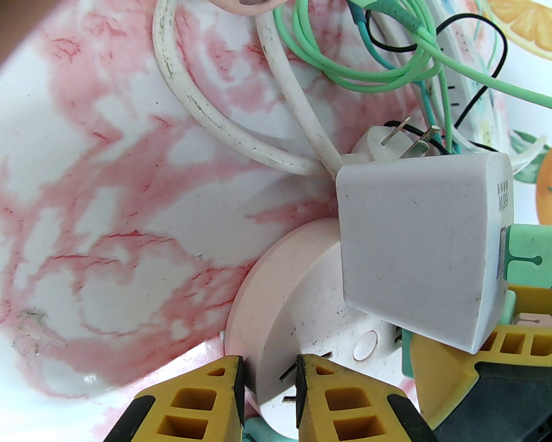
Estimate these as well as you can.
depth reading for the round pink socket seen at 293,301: 8.9 centimeters
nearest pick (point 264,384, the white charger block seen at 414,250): the white charger block seen at 414,250
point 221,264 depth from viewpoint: 10.3 centimeters
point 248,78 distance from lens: 9.8 centimeters
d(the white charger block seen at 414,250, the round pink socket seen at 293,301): 4.1 centimeters
